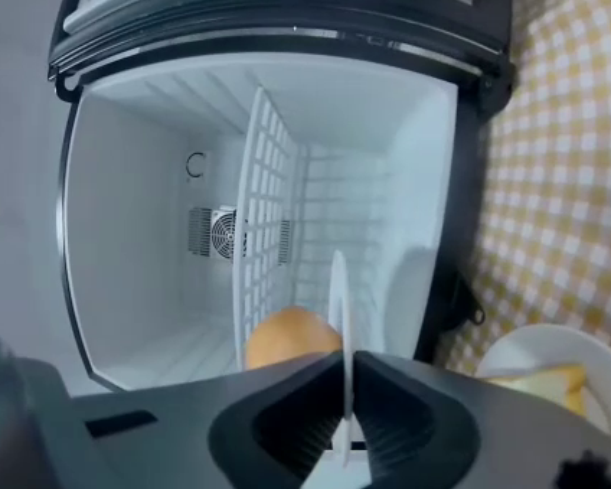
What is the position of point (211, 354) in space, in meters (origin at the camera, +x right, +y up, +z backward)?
(-0.154, -0.171, -0.324)

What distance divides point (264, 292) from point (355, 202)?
20.3cm

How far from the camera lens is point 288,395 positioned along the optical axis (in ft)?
0.210

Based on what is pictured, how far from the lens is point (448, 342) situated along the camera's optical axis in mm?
185

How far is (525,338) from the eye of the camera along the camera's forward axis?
0.294ft

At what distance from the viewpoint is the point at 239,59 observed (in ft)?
0.489

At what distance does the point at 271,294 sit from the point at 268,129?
0.243 meters

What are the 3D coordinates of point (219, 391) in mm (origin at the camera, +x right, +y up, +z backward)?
(-30, -47, -64)

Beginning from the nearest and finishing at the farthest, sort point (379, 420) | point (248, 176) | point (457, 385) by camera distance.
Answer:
point (457, 385), point (379, 420), point (248, 176)

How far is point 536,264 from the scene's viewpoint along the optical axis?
0.096 metres

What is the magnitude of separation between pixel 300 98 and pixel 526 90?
0.205 m

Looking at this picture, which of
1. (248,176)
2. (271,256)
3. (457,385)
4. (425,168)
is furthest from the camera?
(271,256)

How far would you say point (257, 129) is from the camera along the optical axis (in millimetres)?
197

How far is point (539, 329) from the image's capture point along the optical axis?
0.081 metres

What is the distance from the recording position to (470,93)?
12.7cm

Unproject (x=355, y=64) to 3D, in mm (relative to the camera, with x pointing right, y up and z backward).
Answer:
(32, 139, -136)

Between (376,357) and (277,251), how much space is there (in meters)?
0.289

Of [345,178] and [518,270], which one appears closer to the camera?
[518,270]

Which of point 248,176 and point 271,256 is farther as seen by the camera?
point 271,256

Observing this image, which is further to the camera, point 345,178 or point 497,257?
point 345,178

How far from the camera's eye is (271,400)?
0.197ft

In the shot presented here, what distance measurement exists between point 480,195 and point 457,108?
8.5cm

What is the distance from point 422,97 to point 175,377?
43.4cm
